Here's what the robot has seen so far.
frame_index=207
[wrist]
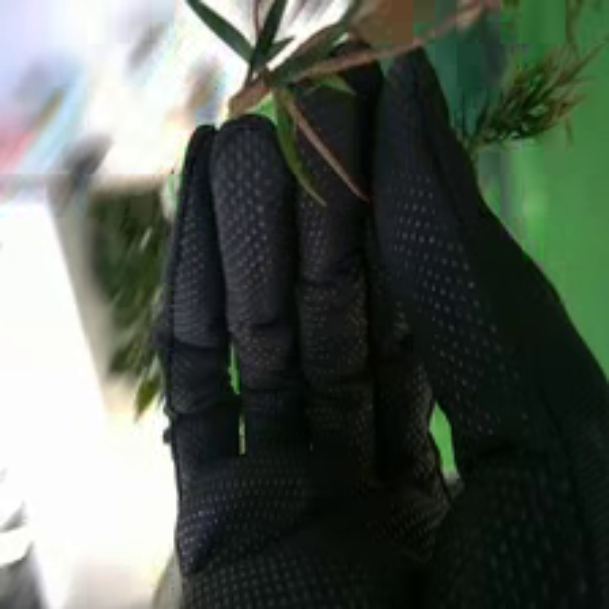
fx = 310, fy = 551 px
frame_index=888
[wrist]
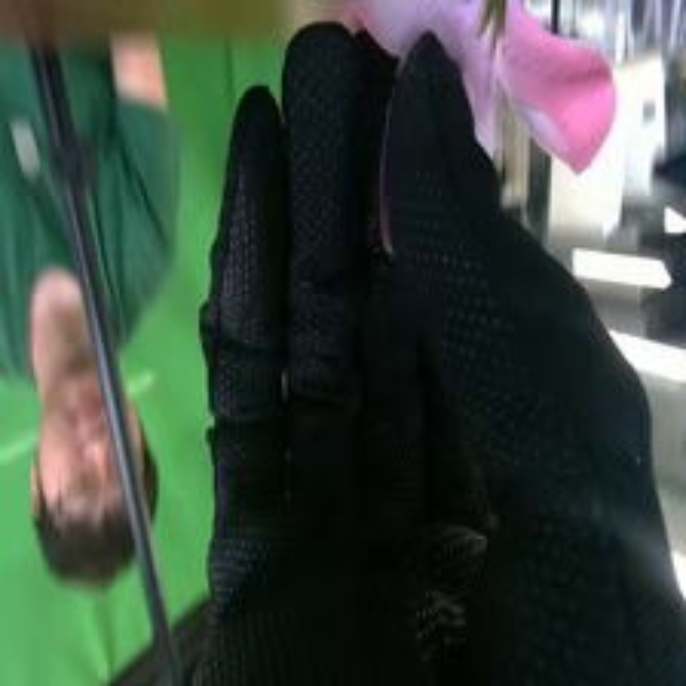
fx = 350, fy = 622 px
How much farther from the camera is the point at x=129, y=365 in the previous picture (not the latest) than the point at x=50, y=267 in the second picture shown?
2.53m
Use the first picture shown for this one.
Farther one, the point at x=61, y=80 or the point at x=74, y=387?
The point at x=74, y=387
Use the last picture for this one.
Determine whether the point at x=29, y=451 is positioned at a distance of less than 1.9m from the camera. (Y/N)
Y
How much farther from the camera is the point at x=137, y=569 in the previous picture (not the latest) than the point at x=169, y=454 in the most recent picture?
2.10m
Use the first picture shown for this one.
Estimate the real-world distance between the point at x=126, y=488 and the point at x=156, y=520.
About 0.38m
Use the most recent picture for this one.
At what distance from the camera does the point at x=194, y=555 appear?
About 1.39m
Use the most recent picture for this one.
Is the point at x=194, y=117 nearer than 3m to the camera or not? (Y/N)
Y
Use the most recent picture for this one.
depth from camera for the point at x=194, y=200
About 1.25m
